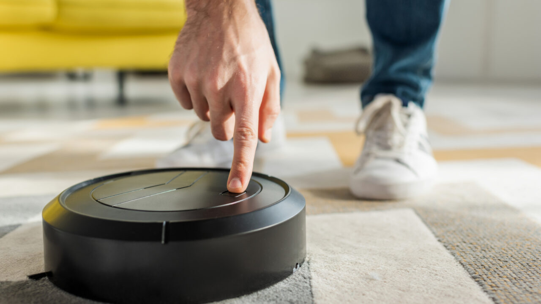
> i need the depth for the vacuum cleaner top panel at (170, 196)
A. 45.2 centimetres
B. 91.2 centimetres
C. 184.0 centimetres
B
> I want to know how far the robotic vacuum cleaner is from the camera.
A. 81.4 centimetres
B. 357.5 centimetres
C. 133.3 centimetres
D. 218.3 centimetres
A
> Order pixel (404, 157) and pixel (293, 233) by distance to the camera: which is closest?
A. pixel (293, 233)
B. pixel (404, 157)
A
